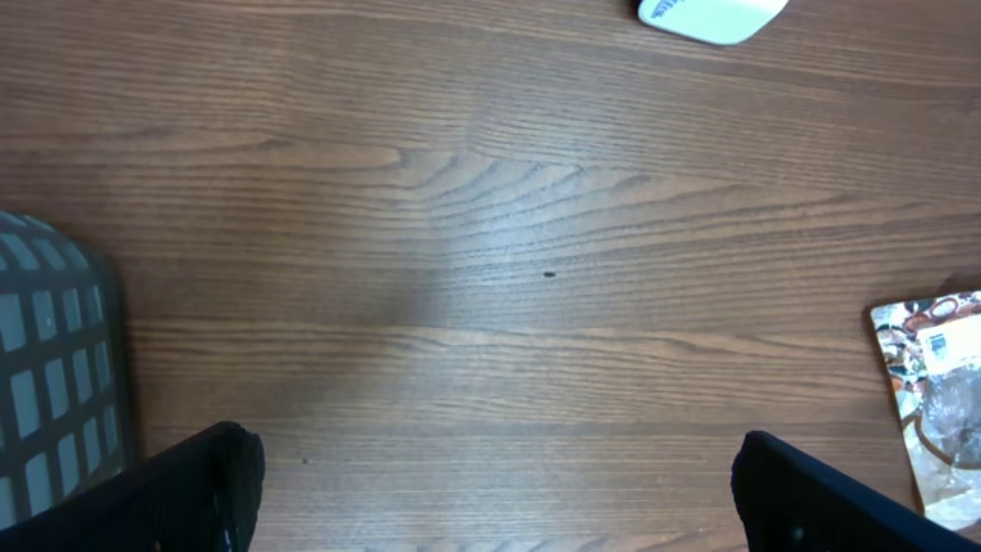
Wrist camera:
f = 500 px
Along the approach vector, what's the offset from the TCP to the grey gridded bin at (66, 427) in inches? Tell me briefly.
4.2 inches from the fingertips.

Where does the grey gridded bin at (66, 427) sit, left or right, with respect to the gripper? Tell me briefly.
Left for the grey gridded bin at (66, 427).

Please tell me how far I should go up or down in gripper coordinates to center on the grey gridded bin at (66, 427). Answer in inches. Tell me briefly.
It's 3.7 inches down in the gripper's frame.

